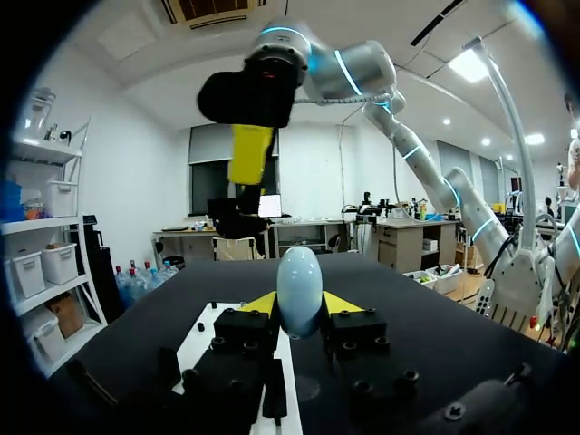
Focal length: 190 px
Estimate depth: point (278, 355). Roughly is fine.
8 in
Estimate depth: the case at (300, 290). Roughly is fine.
3 in
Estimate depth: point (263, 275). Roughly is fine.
21 in
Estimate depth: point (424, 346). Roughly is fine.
7 in
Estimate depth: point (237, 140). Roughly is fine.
4 in
